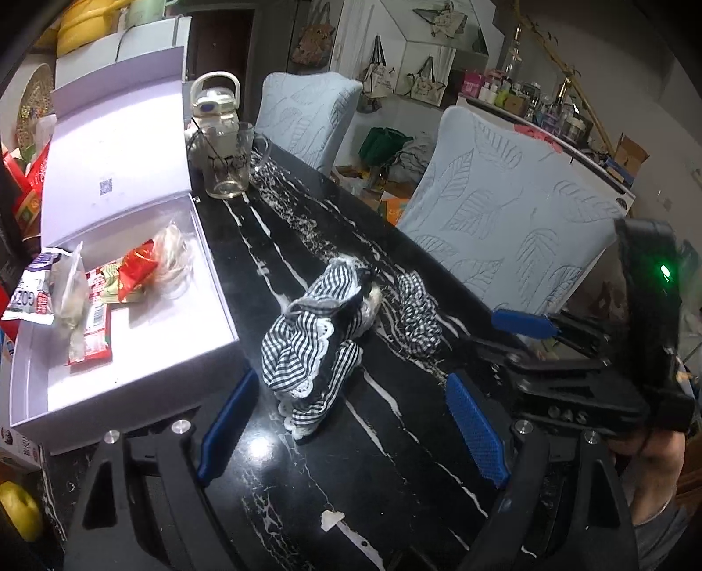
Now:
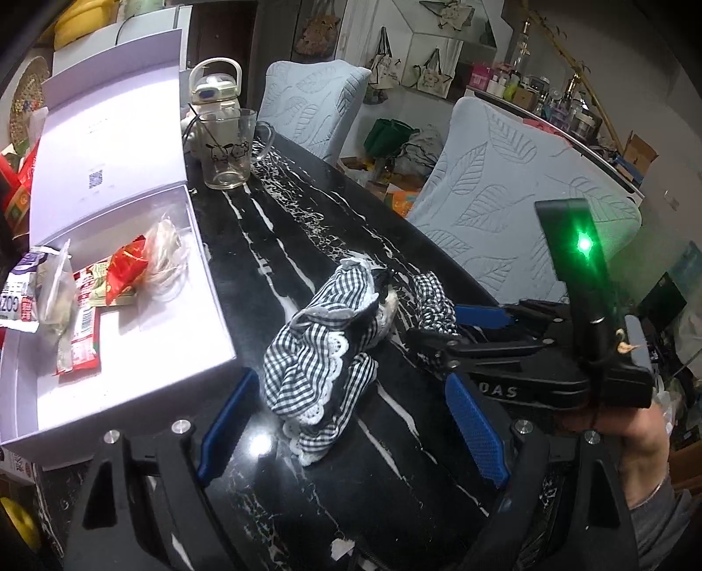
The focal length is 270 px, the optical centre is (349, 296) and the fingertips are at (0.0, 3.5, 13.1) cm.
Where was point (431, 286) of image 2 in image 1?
[413, 284]
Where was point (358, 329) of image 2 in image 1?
[345, 319]
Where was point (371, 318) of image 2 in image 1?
[356, 309]
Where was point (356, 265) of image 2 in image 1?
[343, 264]
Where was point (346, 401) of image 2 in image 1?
[333, 380]
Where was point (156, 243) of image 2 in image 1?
[164, 246]
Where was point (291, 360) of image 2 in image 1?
[286, 344]
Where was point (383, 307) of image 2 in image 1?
[367, 301]
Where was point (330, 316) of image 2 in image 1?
[318, 306]
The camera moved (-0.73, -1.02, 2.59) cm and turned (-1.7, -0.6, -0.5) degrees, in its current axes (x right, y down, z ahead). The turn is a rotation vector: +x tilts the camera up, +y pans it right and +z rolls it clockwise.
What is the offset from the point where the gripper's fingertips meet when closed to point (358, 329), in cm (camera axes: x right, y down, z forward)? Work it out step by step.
In image 1: (345, 319)
Lens distortion: small
With the camera's turn undone = (345, 319) rotated by (1.7, 0.6, 0.5) degrees = (348, 311)
Shift in y = 311 − 329 = -18 px
Pixels from centre = 311 − 296 = 15 px
Depth = (focal length × move down − pixels from centre × move ahead) ÷ shift = (270 × (-1.02) − 15 × 2.59) ÷ (-18) = (-275.4 − 38.85) ÷ (-18) = -314.25 ÷ (-18) = 17.5 cm
Right of the camera = (x − centre x) × depth ÷ focal length = (358 − 349) × 17.5 ÷ 270 = 0.6 cm
Down from the camera = (y − centre y) × depth ÷ focal length = (329 − 296) × 17.5 ÷ 270 = 2.1 cm
From the fingertips = (right, down, depth) − fingertips = (0.6, 2.1, 17.5) − (0.0, 3.5, 13.1) = (0.6, -1.4, 4.4) cm
Between the fingers? no
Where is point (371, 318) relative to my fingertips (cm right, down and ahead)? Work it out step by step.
In image 1: (356, 309)
Lens distortion: small
With the camera's turn undone = (356, 309) rotated by (1.7, 0.6, 0.5) degrees = (359, 301)
Shift in y = 301 − 318 = -17 px
Pixels from centre = 301 − 296 = 5 px
Depth = (focal length × move down − pixels from centre × move ahead) ÷ shift = (270 × (-1.02) − 5 × 2.59) ÷ (-17) = (-275.4 − 12.95) ÷ (-17) = -288.35 ÷ (-17) = 17.0 cm
Right of the camera = (x − centre x) × depth ÷ focal length = (371 − 349) × 17.0 ÷ 270 = 1.4 cm
Down from the camera = (y − centre y) × depth ÷ focal length = (318 − 296) × 17.0 ÷ 270 = 1.4 cm
From the fingertips = (right, down, depth) − fingertips = (1.4, 1.4, 17.0) − (0.0, 3.5, 13.1) = (1.4, -2.1, 3.9) cm
Between the fingers? no
